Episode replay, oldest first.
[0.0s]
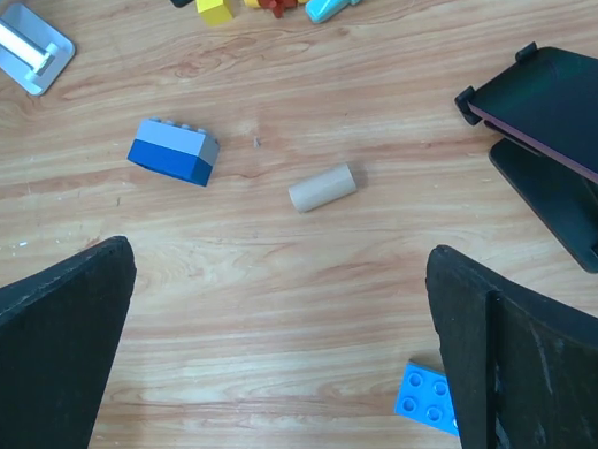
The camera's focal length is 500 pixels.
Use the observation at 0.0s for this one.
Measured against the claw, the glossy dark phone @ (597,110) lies right.
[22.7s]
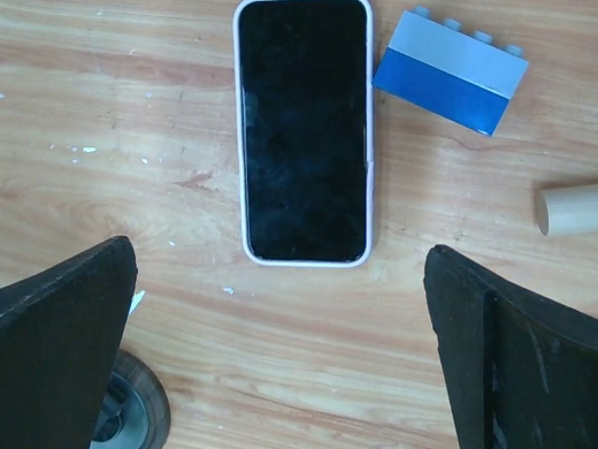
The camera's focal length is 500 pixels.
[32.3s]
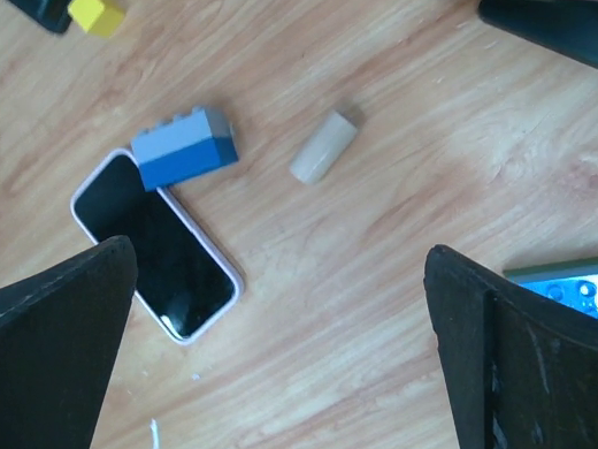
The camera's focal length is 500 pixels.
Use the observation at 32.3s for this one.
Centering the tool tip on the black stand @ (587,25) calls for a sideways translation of 17.5 centimetres right.
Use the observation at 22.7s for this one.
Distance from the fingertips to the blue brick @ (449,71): 13.8 centimetres.
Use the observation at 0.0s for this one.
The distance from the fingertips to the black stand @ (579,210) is 28.3 centimetres.
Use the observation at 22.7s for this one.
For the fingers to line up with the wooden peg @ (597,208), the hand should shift 15.3 centimetres right.
